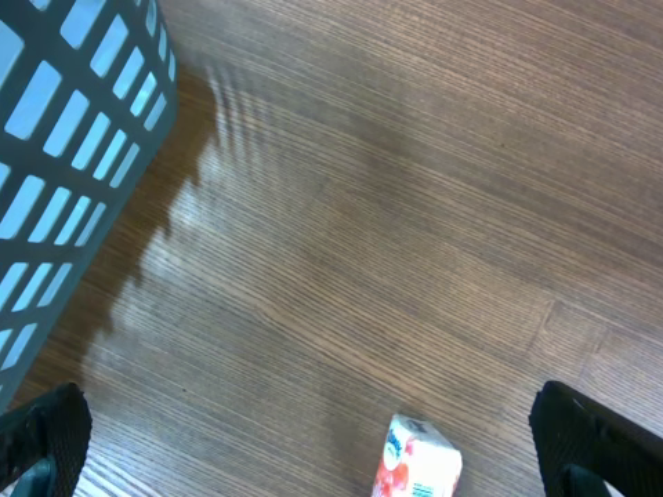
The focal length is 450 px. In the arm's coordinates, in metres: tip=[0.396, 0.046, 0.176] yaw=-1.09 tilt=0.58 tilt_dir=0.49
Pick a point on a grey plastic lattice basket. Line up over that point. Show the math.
Grey plastic lattice basket: pixel (25, 97)
Spot straight below the gripper: (314, 341)
Error right in the image: about -0.093 m
Error up in the image: about 0.088 m
Image right, in the arm's axes = (cos(yaw), sin(yaw)) = (cos(-1.09), sin(-1.09)) = (0.462, -0.887)
Image up, in the arm's axes = (-sin(yaw), cos(yaw)) = (0.887, 0.462)
Move = error right * image right + error up * image up = -0.093 * (0.462, -0.887) + 0.088 * (0.887, 0.462) = (0.035, 0.123) m
Target = tip + move = (0.396, 0.046) + (0.035, 0.123) = (0.431, 0.169) m
Length of the move = sqrt(0.035^2 + 0.123^2) = 0.128 m
Lined up already (within 0.02 m)? 0.128 >= 0.02, so no
